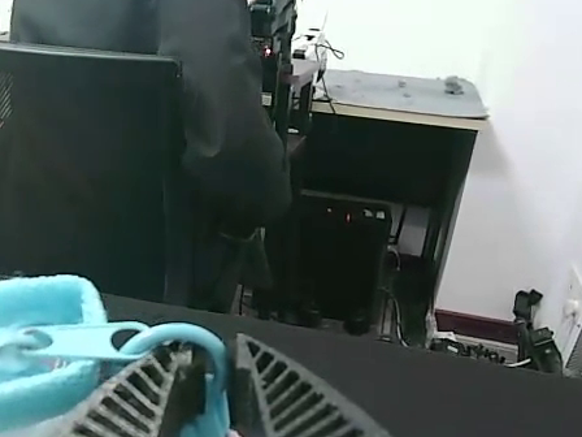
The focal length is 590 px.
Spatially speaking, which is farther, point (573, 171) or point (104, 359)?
point (573, 171)

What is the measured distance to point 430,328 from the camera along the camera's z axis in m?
1.624

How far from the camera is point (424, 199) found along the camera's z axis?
169.1cm

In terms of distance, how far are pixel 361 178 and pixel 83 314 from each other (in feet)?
5.130

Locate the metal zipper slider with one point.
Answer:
(17,350)

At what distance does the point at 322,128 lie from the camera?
1618mm

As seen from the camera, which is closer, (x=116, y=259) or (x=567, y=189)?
(x=116, y=259)

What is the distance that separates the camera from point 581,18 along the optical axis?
1379 mm

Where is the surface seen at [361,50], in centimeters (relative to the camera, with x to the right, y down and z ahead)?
(20.8, -49.7, 179.1)

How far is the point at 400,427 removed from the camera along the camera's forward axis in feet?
1.148

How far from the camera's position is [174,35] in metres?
0.705

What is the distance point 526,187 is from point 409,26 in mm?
565

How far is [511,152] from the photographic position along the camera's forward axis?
158.5 centimetres

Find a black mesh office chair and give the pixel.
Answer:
[44, 164]

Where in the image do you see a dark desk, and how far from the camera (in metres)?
[421,403], 0.369 metres

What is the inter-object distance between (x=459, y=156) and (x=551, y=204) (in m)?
0.258

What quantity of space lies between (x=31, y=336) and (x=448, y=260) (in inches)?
65.00

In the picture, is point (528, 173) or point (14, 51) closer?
point (14, 51)

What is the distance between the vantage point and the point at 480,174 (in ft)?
5.317

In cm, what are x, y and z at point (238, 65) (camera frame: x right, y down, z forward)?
(-6.4, -18.4, 71.7)
